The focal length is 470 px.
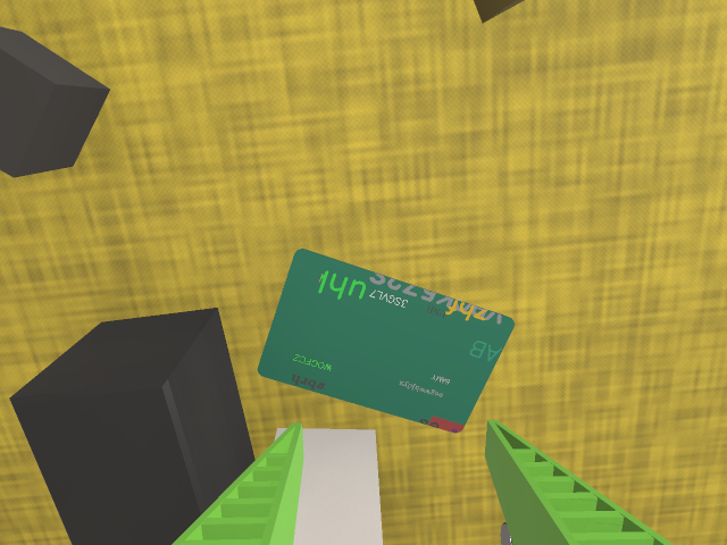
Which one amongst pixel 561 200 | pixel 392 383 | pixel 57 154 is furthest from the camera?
pixel 392 383

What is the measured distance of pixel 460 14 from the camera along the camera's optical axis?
5.68 inches

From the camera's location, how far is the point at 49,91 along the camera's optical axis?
122mm

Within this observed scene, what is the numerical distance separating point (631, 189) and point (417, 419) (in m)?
0.116

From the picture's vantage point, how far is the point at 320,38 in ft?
0.478

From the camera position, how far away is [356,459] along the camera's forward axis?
174mm

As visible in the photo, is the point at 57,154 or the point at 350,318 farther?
the point at 350,318

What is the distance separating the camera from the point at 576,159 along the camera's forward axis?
15.9 centimetres

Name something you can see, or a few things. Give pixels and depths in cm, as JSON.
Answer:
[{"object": "card", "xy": [382, 342], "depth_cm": 17.8}, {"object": "block", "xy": [138, 427], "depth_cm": 12.9}]

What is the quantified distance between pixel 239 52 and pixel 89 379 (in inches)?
4.17

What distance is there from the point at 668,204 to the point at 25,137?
200 mm

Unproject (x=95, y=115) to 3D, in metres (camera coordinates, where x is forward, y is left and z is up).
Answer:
(0.150, 0.085, 0.050)

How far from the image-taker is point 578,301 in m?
0.175

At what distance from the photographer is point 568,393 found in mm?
188

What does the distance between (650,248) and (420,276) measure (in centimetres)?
8.3

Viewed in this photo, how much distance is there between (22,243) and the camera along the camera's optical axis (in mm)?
165

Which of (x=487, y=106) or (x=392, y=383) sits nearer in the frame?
(x=487, y=106)

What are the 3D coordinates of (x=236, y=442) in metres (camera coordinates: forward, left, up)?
(0.174, 0.047, -0.063)
